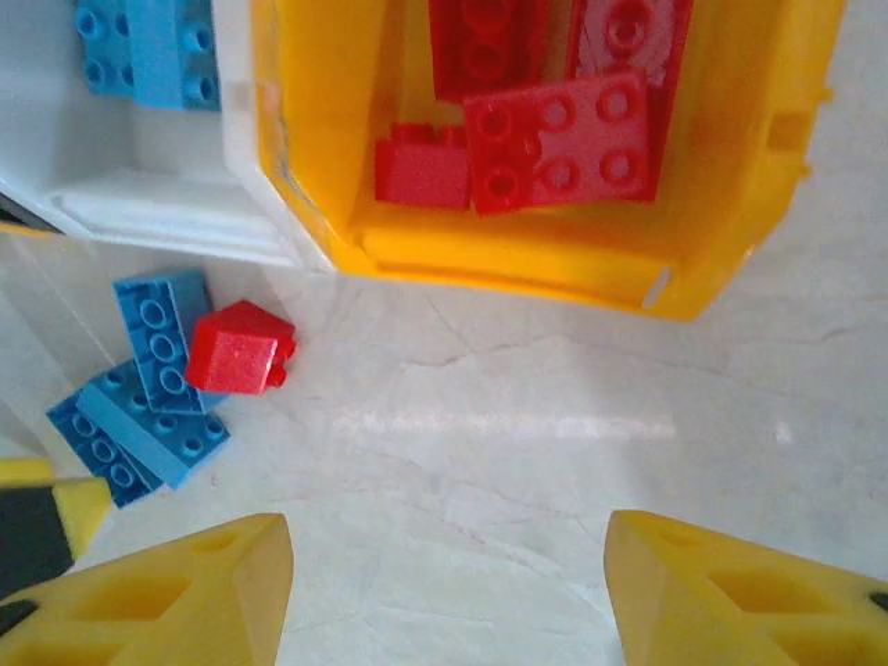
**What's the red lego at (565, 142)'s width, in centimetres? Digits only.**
3.1

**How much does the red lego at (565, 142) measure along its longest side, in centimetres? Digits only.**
4.6

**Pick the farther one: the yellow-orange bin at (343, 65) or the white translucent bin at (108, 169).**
white translucent bin

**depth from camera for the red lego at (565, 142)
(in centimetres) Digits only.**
14.6

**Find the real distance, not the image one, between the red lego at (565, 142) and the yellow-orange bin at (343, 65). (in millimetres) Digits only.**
67

